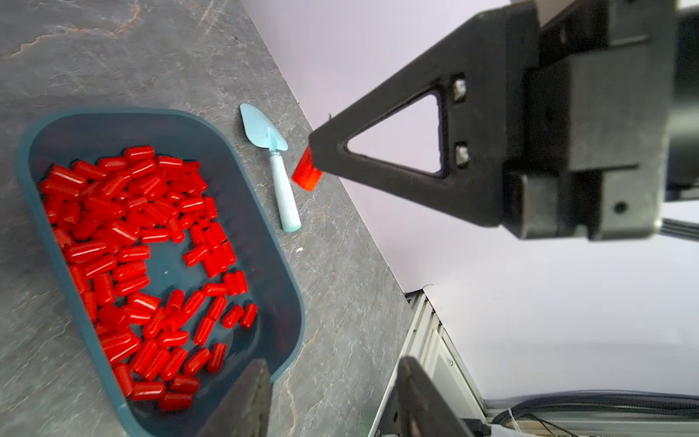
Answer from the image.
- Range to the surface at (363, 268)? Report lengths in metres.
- Approximately 0.511 metres.
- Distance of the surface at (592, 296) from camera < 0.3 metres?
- Nope.
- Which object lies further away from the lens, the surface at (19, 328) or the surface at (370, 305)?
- The surface at (370, 305).
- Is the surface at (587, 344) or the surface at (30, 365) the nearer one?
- The surface at (30, 365).
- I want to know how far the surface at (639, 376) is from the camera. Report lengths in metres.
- Approximately 0.534 metres.
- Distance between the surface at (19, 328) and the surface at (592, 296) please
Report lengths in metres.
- Approximately 0.710 metres.
